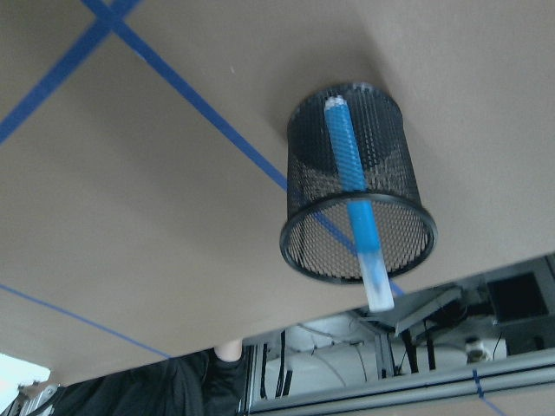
Depth estimate for pixel (139, 336), please.
[A] 0.543m [B] 0.351m
A
how far the blue pen at (354, 186) from pixel (375, 17)
[A] 0.178m [B] 0.332m [C] 0.096m
C
Where along the depth axis is the blue pen at (354, 186), counting from the camera?
[A] 0.218m [B] 0.103m
A
